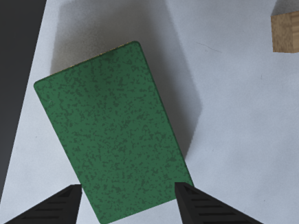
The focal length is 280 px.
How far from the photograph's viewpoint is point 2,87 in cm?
17.3

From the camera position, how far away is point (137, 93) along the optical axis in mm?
148

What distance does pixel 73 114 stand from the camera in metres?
0.147

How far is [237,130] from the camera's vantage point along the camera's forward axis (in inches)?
7.65

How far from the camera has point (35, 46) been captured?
0.169 metres

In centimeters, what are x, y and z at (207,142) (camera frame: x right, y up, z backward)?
(3.9, -2.1, -19.4)

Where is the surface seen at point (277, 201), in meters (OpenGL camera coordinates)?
(0.091, -0.064, -0.210)

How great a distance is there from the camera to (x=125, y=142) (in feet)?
0.504

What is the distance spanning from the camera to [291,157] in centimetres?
20.3

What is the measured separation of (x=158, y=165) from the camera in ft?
0.520

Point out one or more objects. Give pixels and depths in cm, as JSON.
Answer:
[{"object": "sponge", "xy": [115, 132], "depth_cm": 15.2}]
